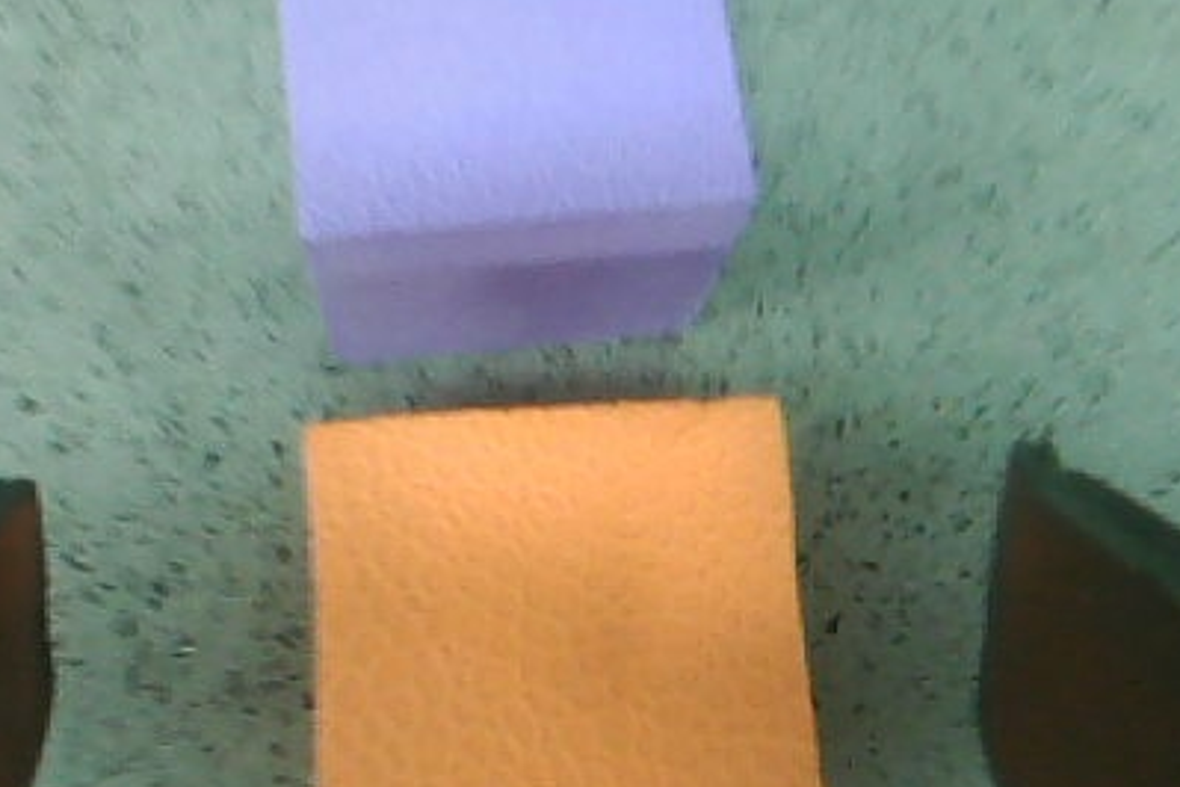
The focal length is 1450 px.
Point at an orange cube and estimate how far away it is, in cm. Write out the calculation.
Location: (572, 732)
Edge pixels: (321, 693), (802, 661)
Span in the image = √((802 - 321)² + (693 - 661)²) = 482 px
Real span ≈ 5.5 cm
Depth = focal length · real span / span in the image = 1450 · 5.5 / 482 = 16.5 cm
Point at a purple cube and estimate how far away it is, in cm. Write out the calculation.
Location: (524, 152)
Edge pixels: (288, 98), (729, 56)
Span in the image = √((729 - 288)² + (98 - 56)²) = 443 px
Real span ≈ 5.9 cm
Depth = focal length · real span / span in the image = 1450 · 5.9 / 443 = 19.3 cm
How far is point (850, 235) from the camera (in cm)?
25.0
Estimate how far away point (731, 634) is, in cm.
16.7
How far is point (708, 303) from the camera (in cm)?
24.5
